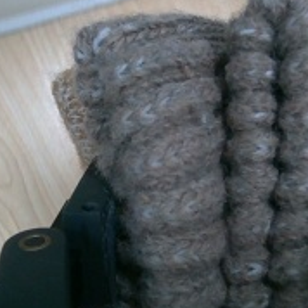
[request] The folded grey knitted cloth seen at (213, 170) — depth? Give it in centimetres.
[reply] 8.2
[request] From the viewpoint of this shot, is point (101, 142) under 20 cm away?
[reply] Yep.
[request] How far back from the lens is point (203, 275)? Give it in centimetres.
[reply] 7.9
